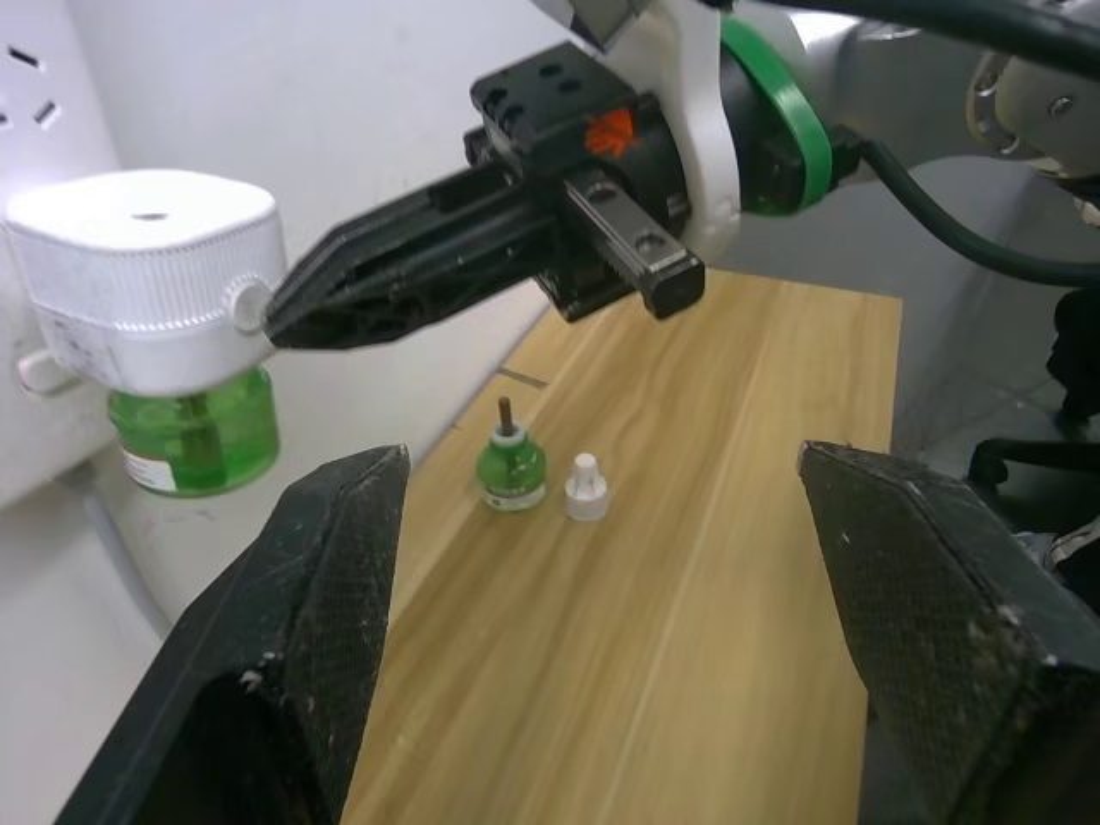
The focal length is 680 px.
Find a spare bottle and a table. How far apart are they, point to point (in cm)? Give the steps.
Spare bottle: at (511, 468), depth ≈ 43.1 cm
Table: at (724, 568), depth ≈ 38.7 cm
Difference across the image ≈ 13.4 cm
Depth difference = 43.1 - 38.7 = 4.4 cm
Distance = √(difference across the image² + depth difference²) = √(13.4² + 4.4²) = 14.1 cm
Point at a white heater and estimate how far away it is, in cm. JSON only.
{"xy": [146, 275], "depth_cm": 15.2}
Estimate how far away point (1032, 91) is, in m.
0.185
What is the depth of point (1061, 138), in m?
0.197
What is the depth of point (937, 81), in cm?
18.4
